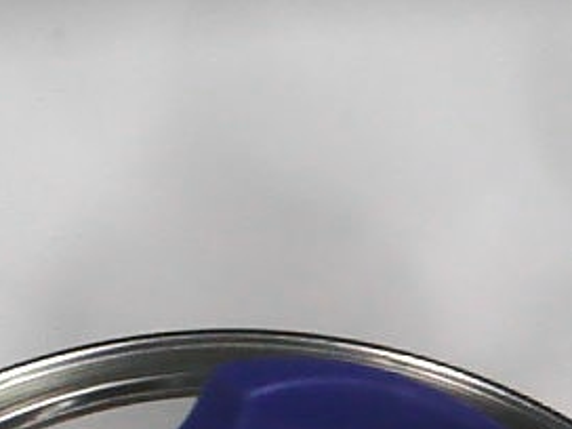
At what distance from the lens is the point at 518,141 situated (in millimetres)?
419

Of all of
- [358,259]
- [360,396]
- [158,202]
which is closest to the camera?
[360,396]

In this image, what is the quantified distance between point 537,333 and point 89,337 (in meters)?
0.212

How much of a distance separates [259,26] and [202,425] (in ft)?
0.859

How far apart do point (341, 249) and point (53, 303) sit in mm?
114

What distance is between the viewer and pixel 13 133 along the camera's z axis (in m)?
0.342

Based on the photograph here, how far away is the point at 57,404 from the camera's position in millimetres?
168

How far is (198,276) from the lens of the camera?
39.6 centimetres

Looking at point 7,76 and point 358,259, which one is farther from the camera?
point 358,259

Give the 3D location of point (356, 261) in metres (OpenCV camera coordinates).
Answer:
(0.029, 0.019, 0.420)

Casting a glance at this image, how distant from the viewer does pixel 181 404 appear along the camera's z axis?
0.217 metres

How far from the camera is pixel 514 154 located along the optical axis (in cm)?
42.1

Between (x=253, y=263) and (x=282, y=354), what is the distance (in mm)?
218

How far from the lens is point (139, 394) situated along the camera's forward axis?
0.174m

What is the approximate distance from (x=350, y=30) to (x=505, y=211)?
116 mm

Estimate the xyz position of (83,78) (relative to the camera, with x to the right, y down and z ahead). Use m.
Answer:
(-0.065, -0.043, 0.341)

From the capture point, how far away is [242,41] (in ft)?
1.164

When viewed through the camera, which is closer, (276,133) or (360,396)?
(360,396)

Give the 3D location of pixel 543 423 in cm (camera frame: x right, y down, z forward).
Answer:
(4.5, 3.6, 17.7)

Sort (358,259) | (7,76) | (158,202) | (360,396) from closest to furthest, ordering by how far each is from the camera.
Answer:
1. (360,396)
2. (7,76)
3. (158,202)
4. (358,259)

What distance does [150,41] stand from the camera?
0.343 metres

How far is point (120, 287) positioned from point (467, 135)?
0.146 meters
